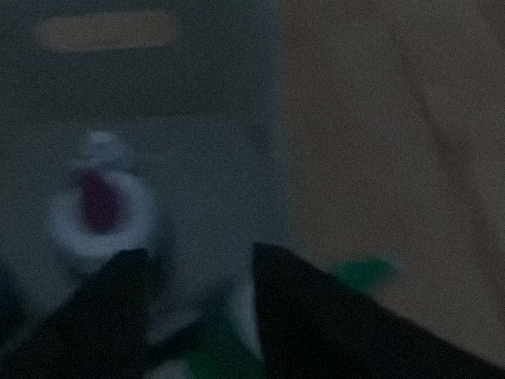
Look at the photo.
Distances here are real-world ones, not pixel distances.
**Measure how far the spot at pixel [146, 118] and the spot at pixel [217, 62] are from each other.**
50 mm

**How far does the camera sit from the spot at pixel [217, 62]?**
261 mm

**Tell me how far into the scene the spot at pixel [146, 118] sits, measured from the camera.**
288 mm

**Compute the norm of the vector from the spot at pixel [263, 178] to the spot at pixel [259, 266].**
173 mm

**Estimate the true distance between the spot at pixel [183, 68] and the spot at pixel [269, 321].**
185 mm

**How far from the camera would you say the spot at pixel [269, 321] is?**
98 mm

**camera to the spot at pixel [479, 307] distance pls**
254 mm

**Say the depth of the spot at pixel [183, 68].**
265 mm

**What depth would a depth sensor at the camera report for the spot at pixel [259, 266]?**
102 mm

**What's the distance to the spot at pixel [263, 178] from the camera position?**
275 mm

